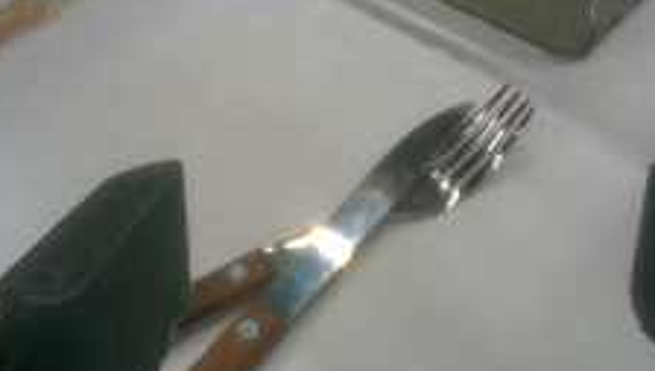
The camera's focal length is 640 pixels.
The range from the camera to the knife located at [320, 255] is 20.8 cm.
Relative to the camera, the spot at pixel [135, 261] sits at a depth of 8.0 cm.
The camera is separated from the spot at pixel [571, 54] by 24.7 cm.
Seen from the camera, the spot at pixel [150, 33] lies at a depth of 30.6 cm.
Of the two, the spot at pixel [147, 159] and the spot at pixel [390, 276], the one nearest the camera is the spot at pixel [390, 276].
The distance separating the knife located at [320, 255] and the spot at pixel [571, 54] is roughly 13.0 cm.
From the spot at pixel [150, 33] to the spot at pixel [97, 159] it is 7.7 cm.
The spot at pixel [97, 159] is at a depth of 26.1 cm.
